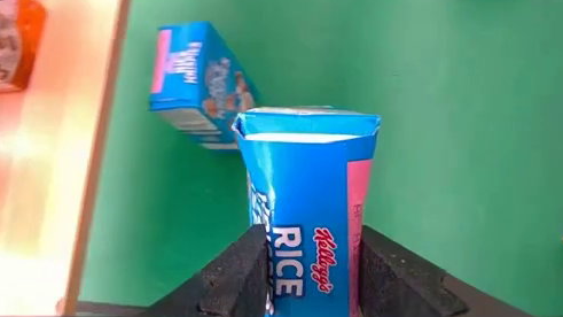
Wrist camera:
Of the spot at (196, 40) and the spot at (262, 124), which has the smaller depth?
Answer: the spot at (262, 124)
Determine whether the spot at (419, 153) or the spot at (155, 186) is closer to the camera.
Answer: the spot at (419, 153)
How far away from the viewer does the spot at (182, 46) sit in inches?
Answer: 11.1 in
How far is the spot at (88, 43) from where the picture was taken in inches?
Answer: 10.9 in
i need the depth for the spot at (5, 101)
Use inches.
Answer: 11.1 in
